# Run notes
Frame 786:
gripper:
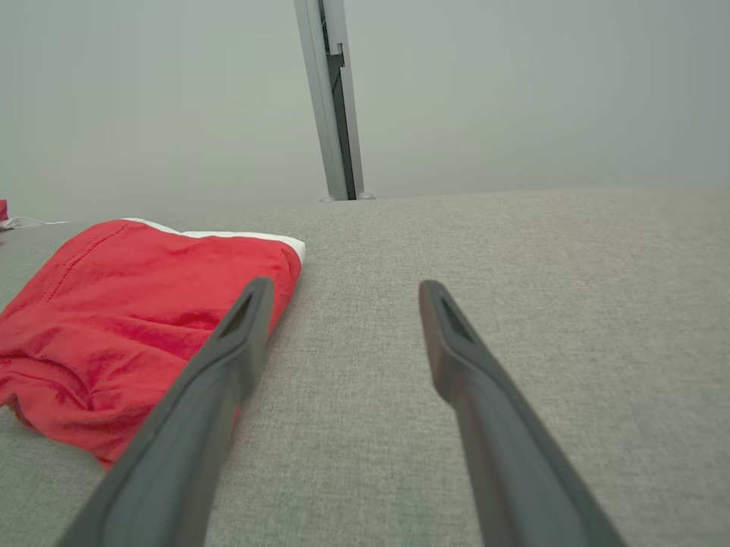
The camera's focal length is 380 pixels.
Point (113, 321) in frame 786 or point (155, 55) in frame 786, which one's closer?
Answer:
Point (113, 321) in frame 786
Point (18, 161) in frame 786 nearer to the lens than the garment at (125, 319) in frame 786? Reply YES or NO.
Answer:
NO
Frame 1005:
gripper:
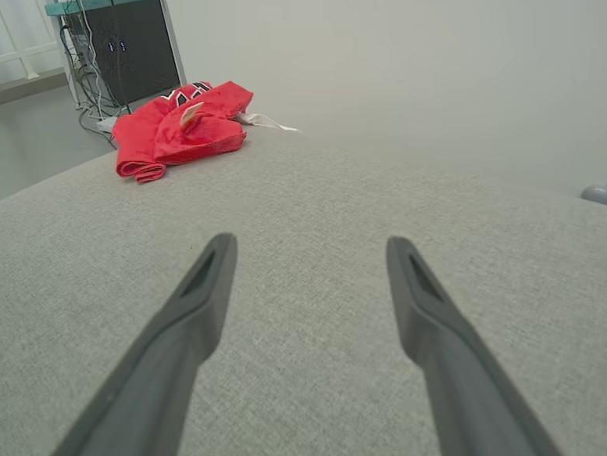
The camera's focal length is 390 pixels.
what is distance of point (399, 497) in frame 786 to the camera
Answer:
15.4 cm
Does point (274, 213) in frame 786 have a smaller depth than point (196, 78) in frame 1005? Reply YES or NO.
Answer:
YES
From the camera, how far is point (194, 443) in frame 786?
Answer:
6.2 cm
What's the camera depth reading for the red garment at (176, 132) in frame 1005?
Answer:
43.8 cm
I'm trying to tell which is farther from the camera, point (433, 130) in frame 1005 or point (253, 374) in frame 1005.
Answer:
Point (433, 130) in frame 1005
